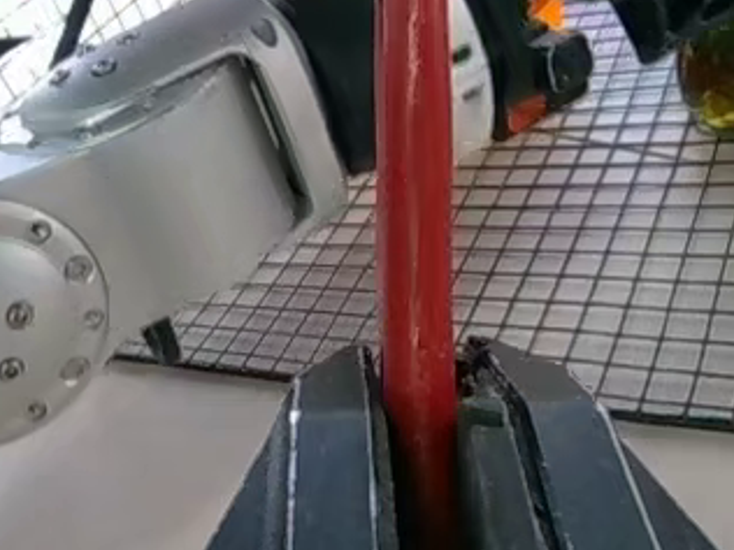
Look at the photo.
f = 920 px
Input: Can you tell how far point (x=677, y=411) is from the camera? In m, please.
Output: That's 0.245 m.
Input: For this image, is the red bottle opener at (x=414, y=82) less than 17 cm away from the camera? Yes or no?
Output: Yes
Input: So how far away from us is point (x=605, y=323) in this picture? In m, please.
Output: I'd estimate 0.276 m.
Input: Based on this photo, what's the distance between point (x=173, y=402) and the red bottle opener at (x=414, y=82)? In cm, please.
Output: 25.6 cm
